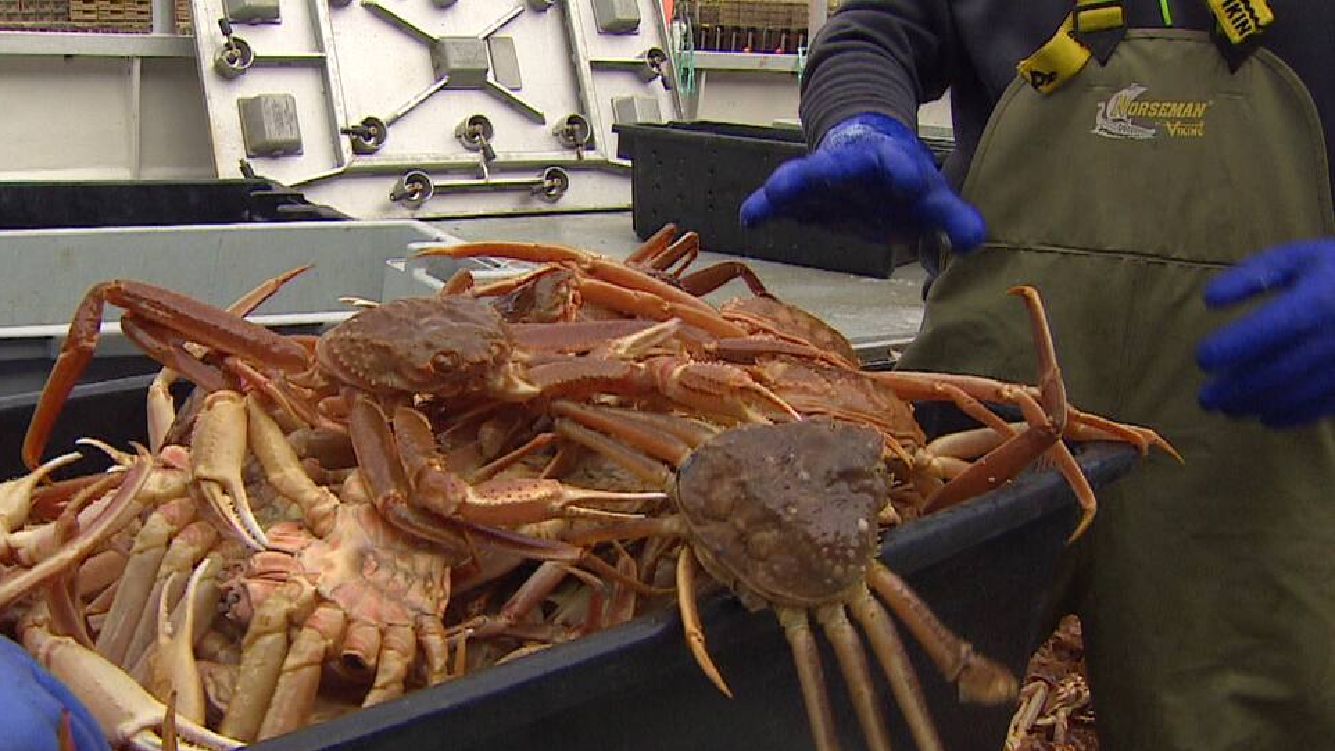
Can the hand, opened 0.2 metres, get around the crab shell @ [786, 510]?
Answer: yes
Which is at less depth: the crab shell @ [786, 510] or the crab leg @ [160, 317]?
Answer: the crab shell
